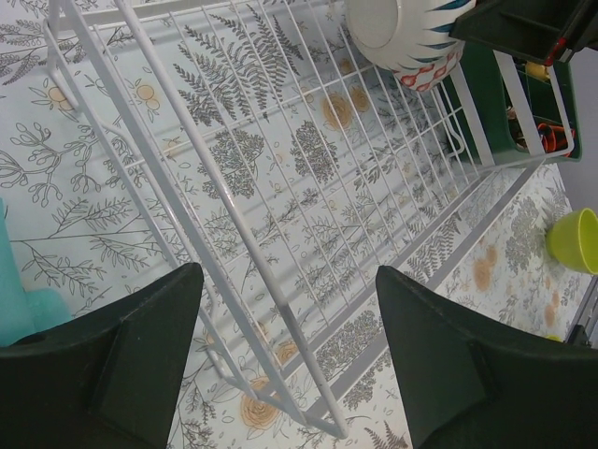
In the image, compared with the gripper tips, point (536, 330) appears lower.
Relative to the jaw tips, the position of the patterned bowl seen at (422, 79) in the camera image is higher.
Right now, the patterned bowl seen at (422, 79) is 27 centimeters from the gripper tips.
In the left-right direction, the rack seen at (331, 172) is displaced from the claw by 4 centimeters right.
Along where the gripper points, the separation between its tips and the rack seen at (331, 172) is 20 centimeters.
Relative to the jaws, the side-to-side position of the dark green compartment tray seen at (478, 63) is 22 centimeters right.
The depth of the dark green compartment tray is 42 centimeters.
